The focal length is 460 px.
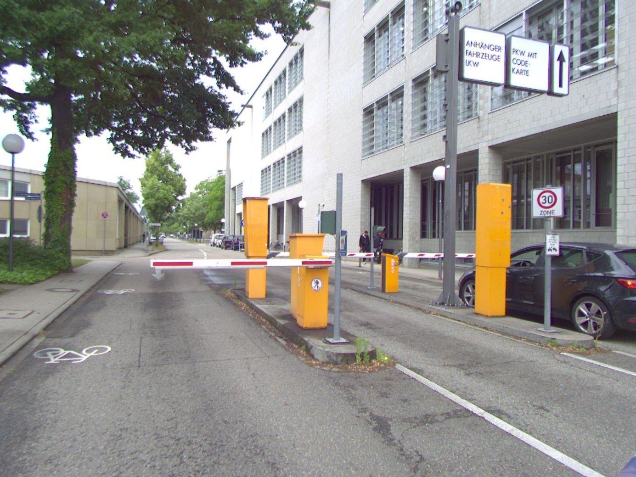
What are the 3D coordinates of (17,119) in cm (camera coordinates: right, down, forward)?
(-1234, -471, 1773)

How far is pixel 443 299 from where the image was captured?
364 inches

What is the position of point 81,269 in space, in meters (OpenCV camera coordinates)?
(-9.17, 1.15, 17.05)

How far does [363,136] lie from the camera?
2730 cm

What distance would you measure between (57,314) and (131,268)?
452 inches

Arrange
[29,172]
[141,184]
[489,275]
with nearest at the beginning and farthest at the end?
[489,275]
[29,172]
[141,184]

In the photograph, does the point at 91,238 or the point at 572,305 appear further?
the point at 91,238

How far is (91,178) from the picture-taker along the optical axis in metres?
31.3

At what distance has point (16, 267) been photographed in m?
12.9

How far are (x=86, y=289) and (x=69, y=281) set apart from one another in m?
1.72

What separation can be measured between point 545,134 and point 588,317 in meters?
9.97

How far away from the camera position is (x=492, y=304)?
26.6 feet

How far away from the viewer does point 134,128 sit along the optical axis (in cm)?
2070

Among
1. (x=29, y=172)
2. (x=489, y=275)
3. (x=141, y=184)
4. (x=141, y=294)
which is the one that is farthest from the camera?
(x=141, y=184)

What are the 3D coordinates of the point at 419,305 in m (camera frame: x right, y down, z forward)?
(2.04, 1.30, 9.49)

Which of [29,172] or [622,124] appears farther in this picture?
[29,172]

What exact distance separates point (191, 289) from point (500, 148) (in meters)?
12.4

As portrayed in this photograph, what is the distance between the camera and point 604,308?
23.5 feet

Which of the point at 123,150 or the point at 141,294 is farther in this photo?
the point at 123,150

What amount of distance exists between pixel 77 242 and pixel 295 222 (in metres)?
22.7

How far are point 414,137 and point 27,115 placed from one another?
56.9 ft

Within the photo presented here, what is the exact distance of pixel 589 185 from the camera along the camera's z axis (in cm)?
1663

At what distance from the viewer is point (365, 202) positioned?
27462mm
